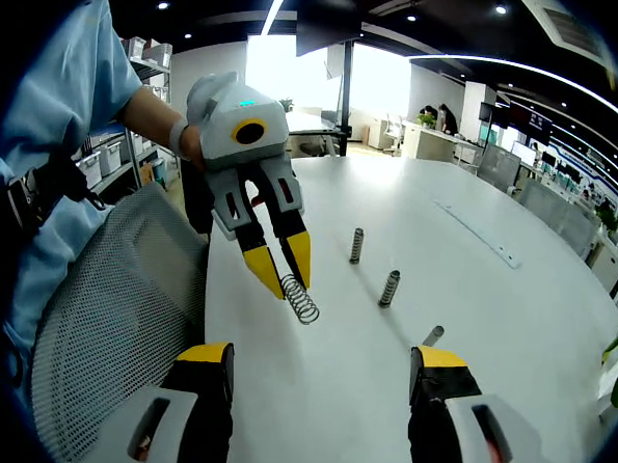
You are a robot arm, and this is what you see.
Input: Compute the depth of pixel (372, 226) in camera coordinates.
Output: 430 millimeters.
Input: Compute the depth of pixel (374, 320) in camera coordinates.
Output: 250 millimeters.
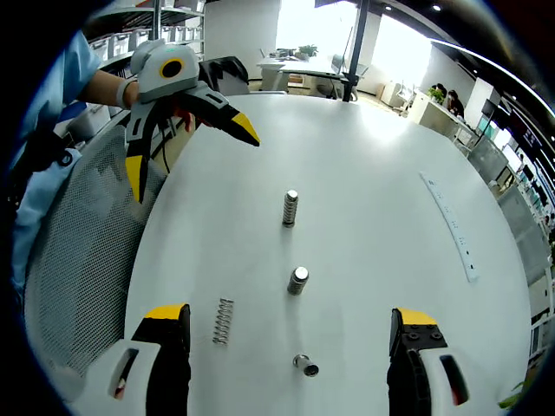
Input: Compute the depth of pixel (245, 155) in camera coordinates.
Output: 327 millimeters.
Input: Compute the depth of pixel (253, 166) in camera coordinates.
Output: 309 millimeters.
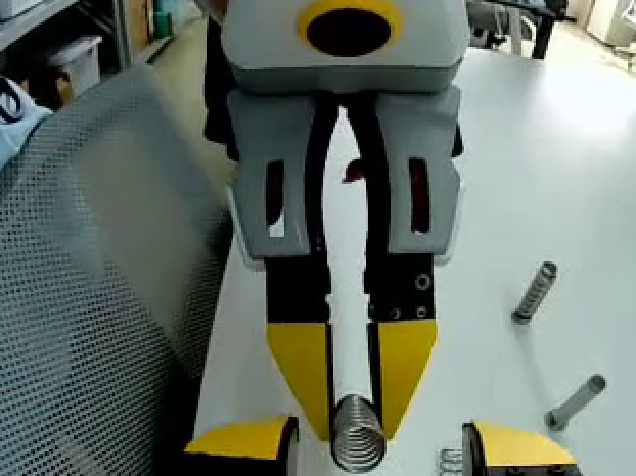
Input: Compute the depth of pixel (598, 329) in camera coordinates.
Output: 294 millimeters.
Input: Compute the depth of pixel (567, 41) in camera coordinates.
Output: 3353 millimeters.
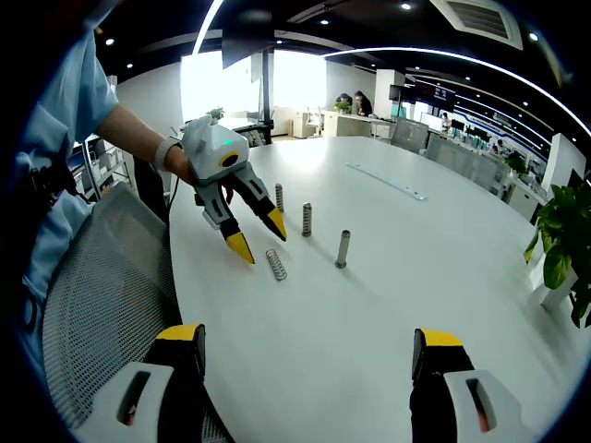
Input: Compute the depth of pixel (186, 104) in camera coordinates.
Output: 2921 millimeters.
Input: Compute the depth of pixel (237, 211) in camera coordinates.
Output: 393 millimeters.
